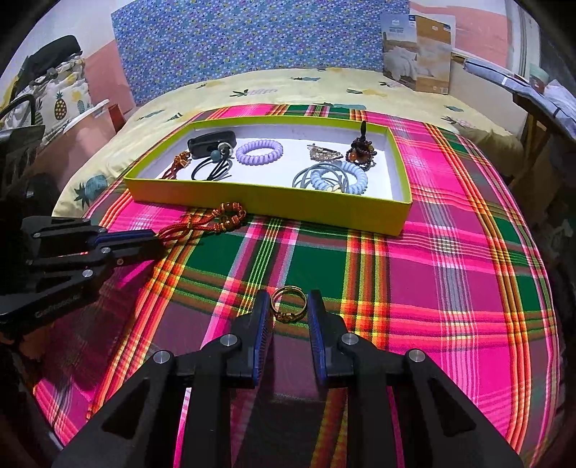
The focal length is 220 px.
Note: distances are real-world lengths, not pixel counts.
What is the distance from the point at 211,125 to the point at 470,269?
13.84 inches

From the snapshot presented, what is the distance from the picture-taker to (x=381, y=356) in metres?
0.07

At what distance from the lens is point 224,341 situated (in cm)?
7.6

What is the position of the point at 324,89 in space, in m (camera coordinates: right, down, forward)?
(0.161, -0.640, 0.762)

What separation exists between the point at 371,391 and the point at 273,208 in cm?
13.9

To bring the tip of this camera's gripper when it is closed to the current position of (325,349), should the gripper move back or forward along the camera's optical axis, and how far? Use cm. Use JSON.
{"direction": "back", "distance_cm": 5.5}

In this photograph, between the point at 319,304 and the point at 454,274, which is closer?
the point at 319,304

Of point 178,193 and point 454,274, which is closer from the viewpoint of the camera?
point 454,274

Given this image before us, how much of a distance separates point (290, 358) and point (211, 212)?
0.438ft

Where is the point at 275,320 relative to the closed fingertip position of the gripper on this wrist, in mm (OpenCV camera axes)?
(-8, 10, -5)

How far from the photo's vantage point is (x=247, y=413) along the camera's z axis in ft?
0.29

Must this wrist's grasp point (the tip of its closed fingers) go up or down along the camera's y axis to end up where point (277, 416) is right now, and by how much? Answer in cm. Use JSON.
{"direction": "down", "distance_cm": 5.3}

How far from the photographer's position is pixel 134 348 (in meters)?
0.11

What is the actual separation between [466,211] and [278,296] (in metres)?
0.20

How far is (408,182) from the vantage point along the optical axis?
145 mm

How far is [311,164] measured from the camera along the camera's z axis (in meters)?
0.22

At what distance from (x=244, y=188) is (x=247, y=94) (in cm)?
81.5

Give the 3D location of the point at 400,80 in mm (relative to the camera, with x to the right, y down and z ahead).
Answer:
(723, -1026, 994)

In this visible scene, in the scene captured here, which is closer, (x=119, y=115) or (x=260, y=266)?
(x=260, y=266)

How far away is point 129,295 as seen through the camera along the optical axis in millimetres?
137

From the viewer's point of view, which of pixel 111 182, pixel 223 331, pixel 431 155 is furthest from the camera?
pixel 111 182

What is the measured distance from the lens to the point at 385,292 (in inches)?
5.08

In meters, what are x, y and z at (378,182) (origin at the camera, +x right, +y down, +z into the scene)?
(0.089, -0.058, 0.198)

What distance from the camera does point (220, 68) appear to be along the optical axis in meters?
1.02

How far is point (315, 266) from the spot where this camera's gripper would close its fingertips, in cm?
3.2

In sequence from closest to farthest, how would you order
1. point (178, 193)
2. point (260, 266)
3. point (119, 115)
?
point (260, 266) < point (178, 193) < point (119, 115)

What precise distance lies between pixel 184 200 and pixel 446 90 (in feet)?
5.23
